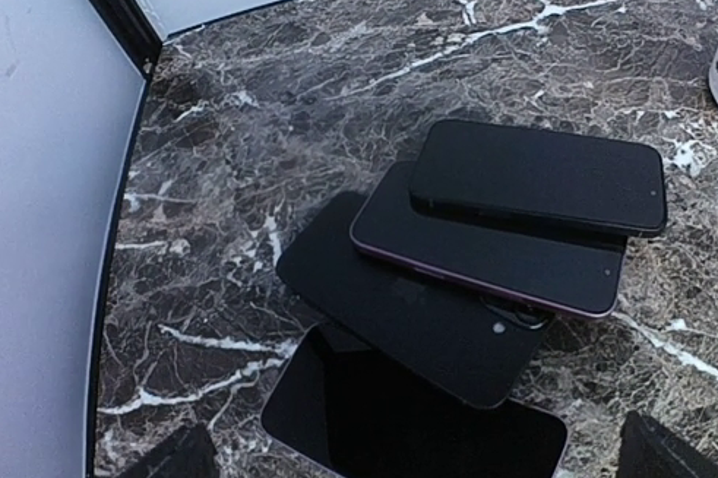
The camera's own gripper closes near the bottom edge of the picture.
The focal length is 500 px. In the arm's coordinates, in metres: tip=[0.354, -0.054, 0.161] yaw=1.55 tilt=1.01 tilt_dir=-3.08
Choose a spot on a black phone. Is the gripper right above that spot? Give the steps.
Black phone: at (465, 467)
Spot straight below the gripper: (455, 471)
Error right in the image ≈ 0.005 m
Error up in the image ≈ 0.002 m
Image right, in the arm's axes = (cos(yaw), sin(yaw)) = (cos(1.55), sin(1.55)) = (0.021, 1.000)
Image up, in the arm's axes = (-sin(yaw), cos(yaw)) = (-1.000, 0.021)
Move = error right × image right + error up × image up = 0.005 × (0.021, 1.000) + 0.002 × (-1.000, 0.021) = (-0.002, 0.005) m
Target = tip + move = (0.354, -0.054) + (-0.002, 0.005) = (0.352, -0.049) m
Length of the move = √((-0.002)² + 0.005²) = 0.005 m
Lined up (within 0.02 m)? 0.005 < 0.02, so yes
